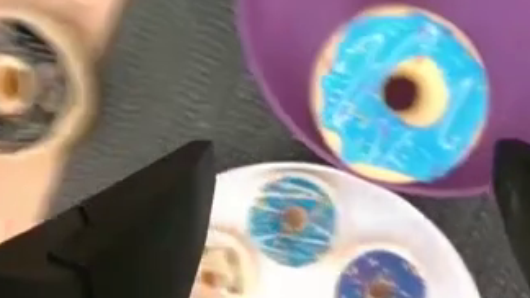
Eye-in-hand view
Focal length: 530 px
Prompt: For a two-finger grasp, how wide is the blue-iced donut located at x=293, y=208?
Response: Around 1.8 inches

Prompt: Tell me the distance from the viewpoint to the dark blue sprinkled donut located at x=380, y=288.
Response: Around 10.4 inches

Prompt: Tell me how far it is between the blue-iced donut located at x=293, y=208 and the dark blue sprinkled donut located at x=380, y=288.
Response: Around 2.3 inches

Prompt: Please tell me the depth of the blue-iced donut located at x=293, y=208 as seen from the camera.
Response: Around 10.5 inches

